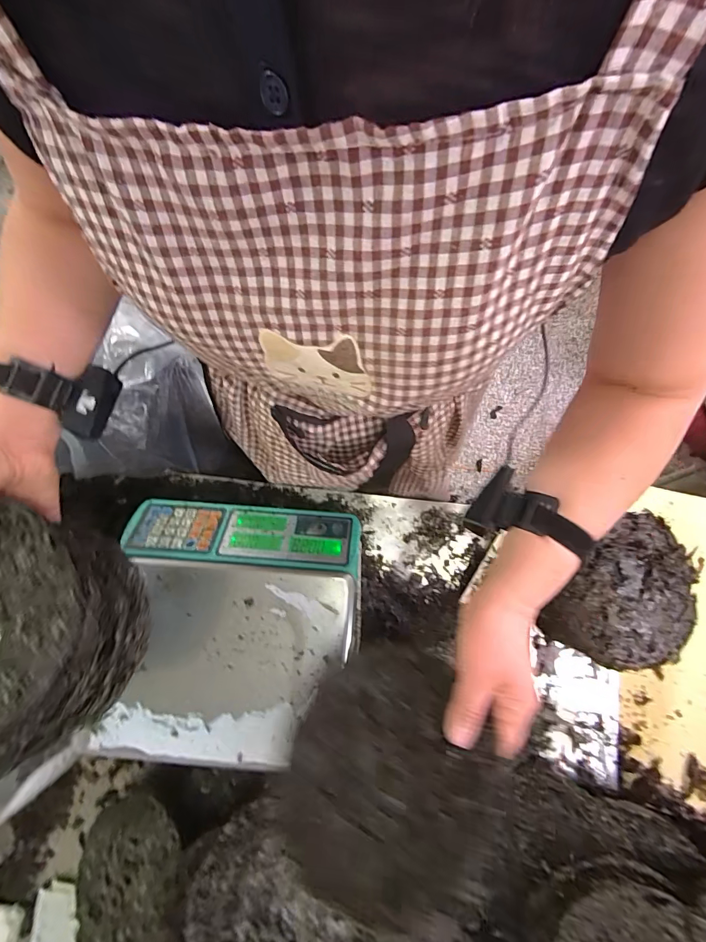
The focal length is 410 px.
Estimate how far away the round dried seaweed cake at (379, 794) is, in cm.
35.3
